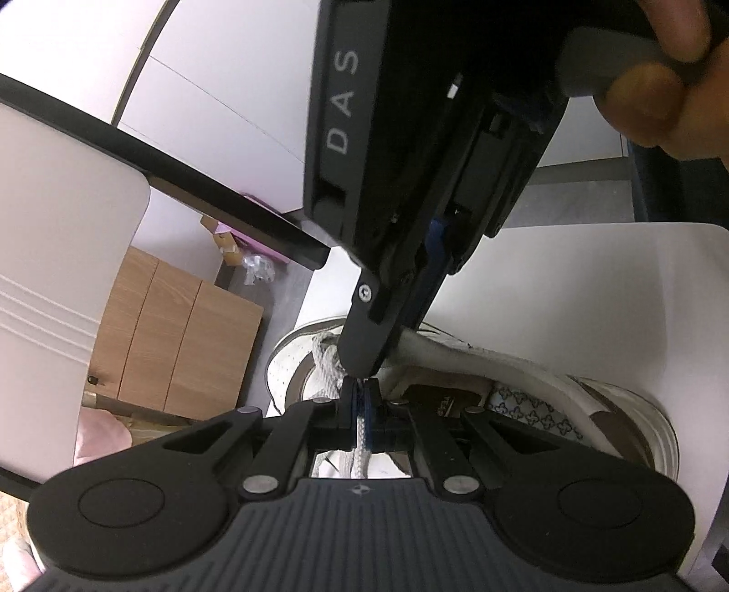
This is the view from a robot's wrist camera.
camera-to-point <500, 238> distance	223 mm
camera-to-point <210, 377> distance	938 mm
camera-to-point <314, 262> distance	355 mm
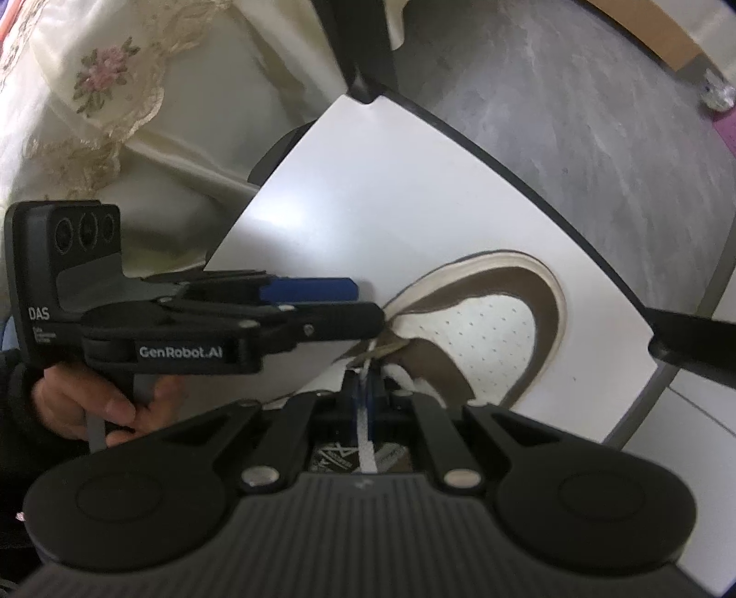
camera-to-point <591, 77> distance	501 mm
camera-to-point <152, 410> distance	167 mm
camera-to-point <208, 47> distance	248 mm
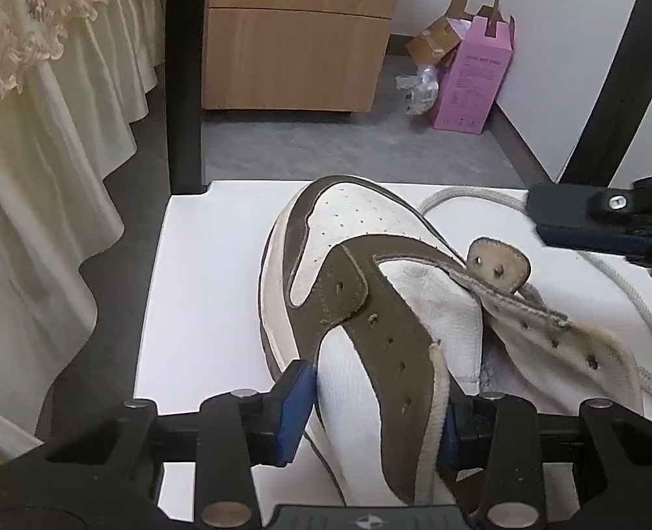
camera-to-point <636, 75> distance	286 mm
camera-to-point <301, 28> distance	869 mm
camera-to-point <510, 448> distance	73 mm
